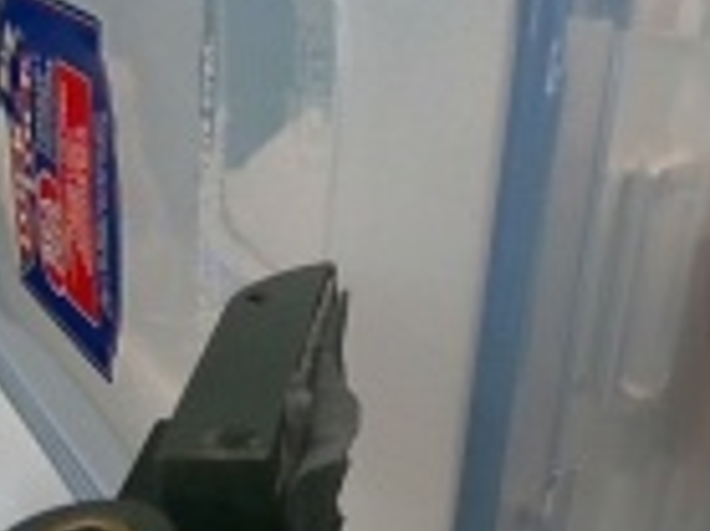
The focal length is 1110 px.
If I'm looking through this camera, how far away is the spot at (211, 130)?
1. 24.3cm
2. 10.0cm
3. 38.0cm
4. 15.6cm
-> 4. 15.6cm
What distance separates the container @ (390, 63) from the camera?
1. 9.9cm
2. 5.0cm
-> 1. 9.9cm
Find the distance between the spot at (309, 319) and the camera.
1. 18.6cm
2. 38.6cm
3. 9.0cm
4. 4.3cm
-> 3. 9.0cm
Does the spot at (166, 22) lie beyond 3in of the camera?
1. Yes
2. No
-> 1. Yes
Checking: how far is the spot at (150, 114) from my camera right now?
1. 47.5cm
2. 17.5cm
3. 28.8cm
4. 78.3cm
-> 2. 17.5cm
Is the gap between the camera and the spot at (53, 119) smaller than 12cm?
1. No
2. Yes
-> 1. No
